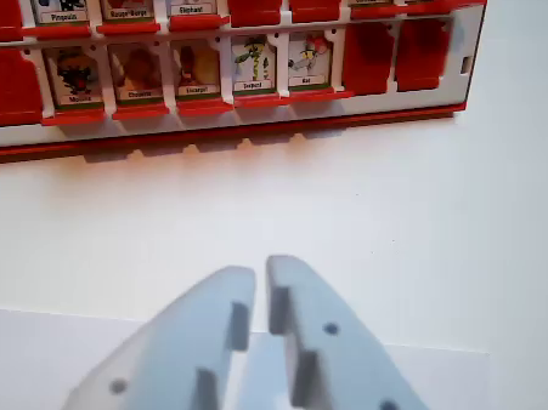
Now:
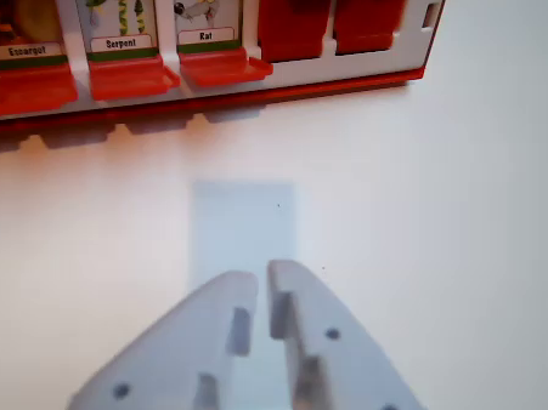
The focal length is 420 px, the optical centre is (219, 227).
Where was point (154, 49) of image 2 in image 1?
[273, 88]
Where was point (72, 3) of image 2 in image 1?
[229, 60]
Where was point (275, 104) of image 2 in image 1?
[353, 128]
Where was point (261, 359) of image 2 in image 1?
[346, 300]
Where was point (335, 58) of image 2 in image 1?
[397, 94]
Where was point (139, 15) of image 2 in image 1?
[265, 67]
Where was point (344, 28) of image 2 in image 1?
[402, 74]
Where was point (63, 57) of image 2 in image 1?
[218, 93]
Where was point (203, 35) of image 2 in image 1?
[304, 80]
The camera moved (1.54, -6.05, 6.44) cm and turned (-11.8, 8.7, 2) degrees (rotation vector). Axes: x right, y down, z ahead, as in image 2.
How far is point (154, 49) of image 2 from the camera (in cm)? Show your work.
Match in image 1: (273, 88)
Lens distortion: small
Corrected for the turn = (273, 88) rotated by (11.8, -8.7, -2) degrees = (204, -16)
Shift in y = -16 - 49 = -65 px
Pixels from centre = -16 - 227 = -243 px
Depth = (focal length · move down - pixels from centre · move ahead) / shift = (420 · (-6.05) - (-243) · 6.44) / (-65) = (-2541 - (-1564.92)) / (-65) = -976.08 / (-65) = 15.0 cm
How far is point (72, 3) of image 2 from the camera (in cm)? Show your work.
Match in image 1: (229, 60)
Lens distortion: small
Corrected for the turn = (229, 60) rotated by (11.8, -8.7, -2) degrees = (154, -52)
Shift in x = 154 - 72 = 82 px
Pixels from centre = 154 - 219 = -65 px
Depth = (focal length · move right - pixels from centre · move ahead) / shift = (420 · 1.54 - (-65) · 6.44) / 82 = (646.8 - (-418.6)) / 82 = 1065.4 / 82 = 13.0 cm
